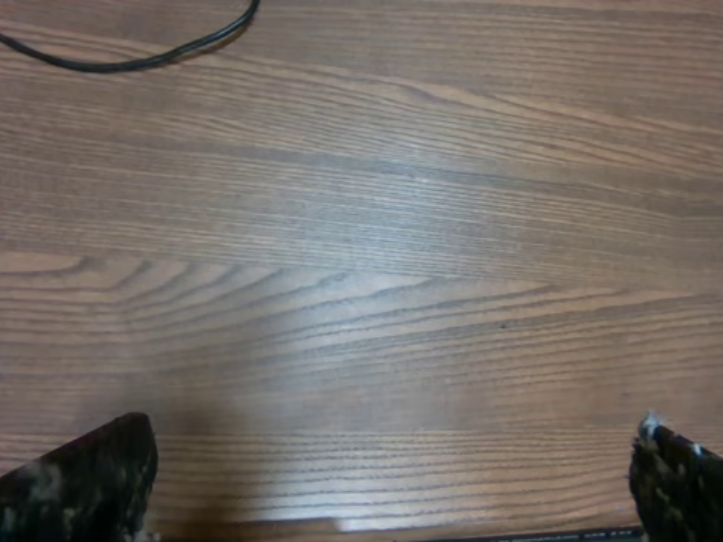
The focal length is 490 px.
The range from the camera to the point at (26,50) is 35.7 centimetres.
The estimated depth of the point at (172,496) from the camera is 35.0 centimetres.
The estimated depth of the point at (118,50) from the camera is 36.9 centimetres.
The z-distance from the camera to the point at (74,121) is 36.0 centimetres.
